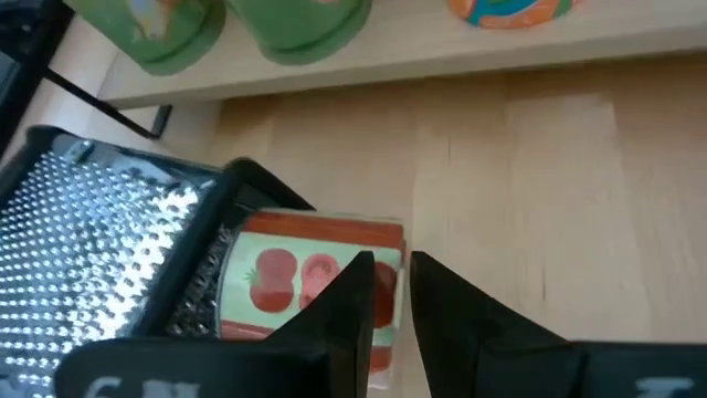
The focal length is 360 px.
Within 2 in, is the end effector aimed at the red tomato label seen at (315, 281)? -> yes
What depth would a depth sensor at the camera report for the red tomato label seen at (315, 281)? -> approximately 4.5 in
